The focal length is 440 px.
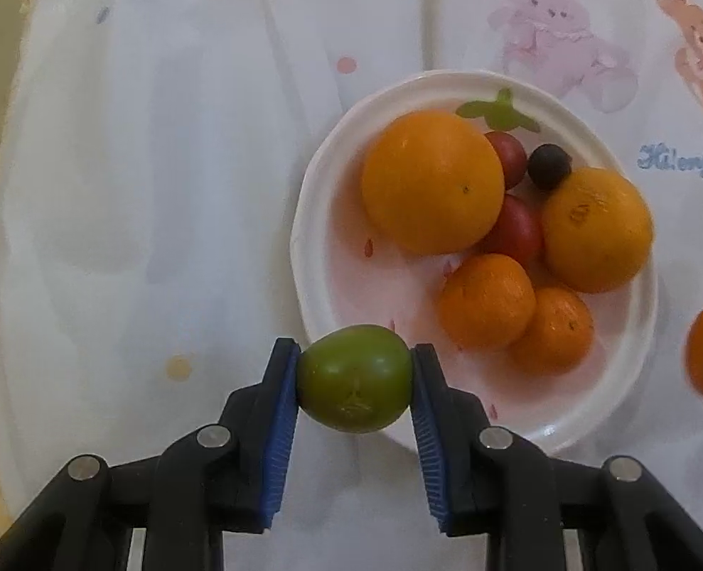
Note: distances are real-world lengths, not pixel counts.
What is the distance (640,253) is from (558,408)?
8.5cm

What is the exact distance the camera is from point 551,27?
232mm

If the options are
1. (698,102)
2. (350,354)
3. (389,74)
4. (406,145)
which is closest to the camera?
(350,354)

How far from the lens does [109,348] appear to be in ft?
0.52

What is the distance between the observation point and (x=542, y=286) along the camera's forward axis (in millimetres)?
199

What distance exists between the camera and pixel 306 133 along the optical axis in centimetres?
19.8

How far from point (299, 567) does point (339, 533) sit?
0.03 meters

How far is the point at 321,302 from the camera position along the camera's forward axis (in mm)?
179

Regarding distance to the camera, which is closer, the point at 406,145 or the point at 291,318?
the point at 406,145

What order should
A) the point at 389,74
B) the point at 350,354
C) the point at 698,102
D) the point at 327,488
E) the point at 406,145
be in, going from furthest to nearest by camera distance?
the point at 698,102, the point at 389,74, the point at 327,488, the point at 406,145, the point at 350,354

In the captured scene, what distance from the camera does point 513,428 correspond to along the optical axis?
7.42 inches

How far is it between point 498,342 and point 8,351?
0.754 ft

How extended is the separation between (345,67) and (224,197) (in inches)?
3.72

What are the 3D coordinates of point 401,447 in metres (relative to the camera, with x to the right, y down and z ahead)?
(0.023, 0.075, 0.191)

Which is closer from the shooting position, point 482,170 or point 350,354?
point 350,354

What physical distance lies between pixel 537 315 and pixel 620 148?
0.13 meters

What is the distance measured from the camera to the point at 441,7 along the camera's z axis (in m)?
0.22

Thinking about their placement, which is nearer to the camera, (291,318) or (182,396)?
(182,396)

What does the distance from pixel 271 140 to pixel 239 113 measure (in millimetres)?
21

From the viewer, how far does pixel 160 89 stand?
17.7cm

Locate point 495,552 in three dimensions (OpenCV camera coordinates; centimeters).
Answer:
(2.2, 4.3, 5.7)

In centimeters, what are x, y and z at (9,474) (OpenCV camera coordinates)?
(-18.2, 10.8, 16.6)

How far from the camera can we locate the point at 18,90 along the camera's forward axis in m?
0.19
